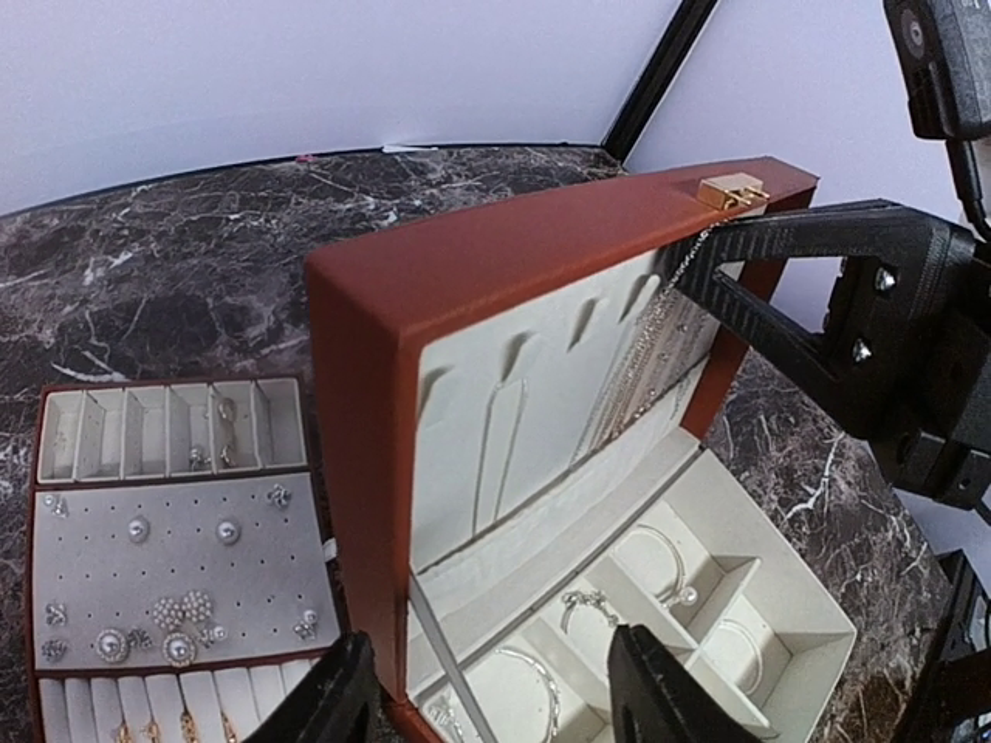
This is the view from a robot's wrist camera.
Scanning the photo from top to bottom, which of the lid at x=411, y=349 or the jewelry at x=593, y=602 would you reach last?
A) the jewelry B) the lid
Answer: A
To start with the rightmost of the two items in the image, which should the arm pick up, the lid at x=411, y=349 or the jewelry at x=593, y=602?
A) the jewelry B) the lid
Answer: A
If the camera may only move in a straight line, which of the jewelry at x=593, y=602 or the lid at x=411, y=349 is the longer trip to bump?
A) the jewelry B) the lid
Answer: A
